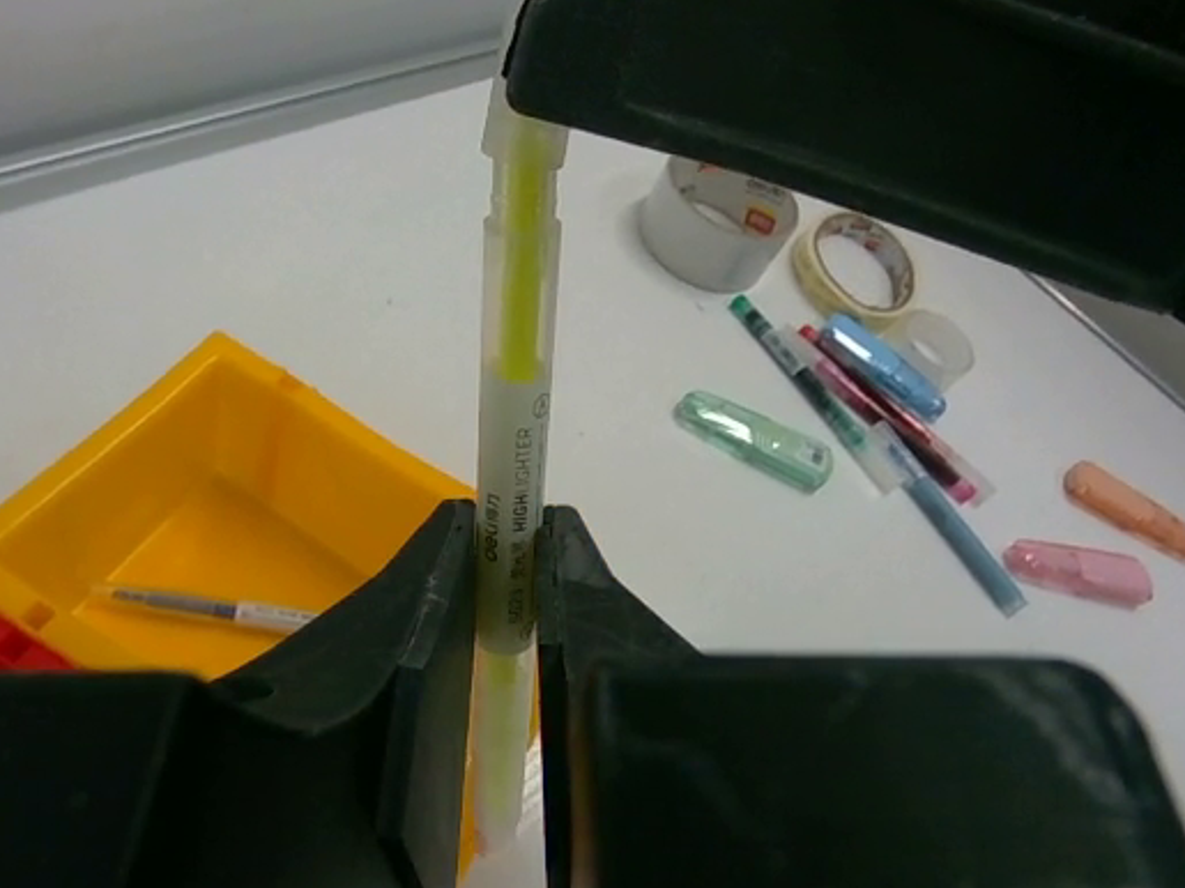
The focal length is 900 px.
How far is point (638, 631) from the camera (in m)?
0.09
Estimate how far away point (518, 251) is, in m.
0.11
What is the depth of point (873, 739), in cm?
3.3
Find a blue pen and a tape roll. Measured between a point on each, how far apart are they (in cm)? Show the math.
Blue pen: at (997, 583), depth: about 45.8 cm
Tape roll: at (714, 226), depth: about 49.9 cm
Difference across the image: about 23.6 cm
Depth difference = 49.9 - 45.8 = 4.1 cm
Total distance = sqrt(difference across the image^2 + depth difference^2) = sqrt(23.6^2 + 4.1^2) = 24.0 cm
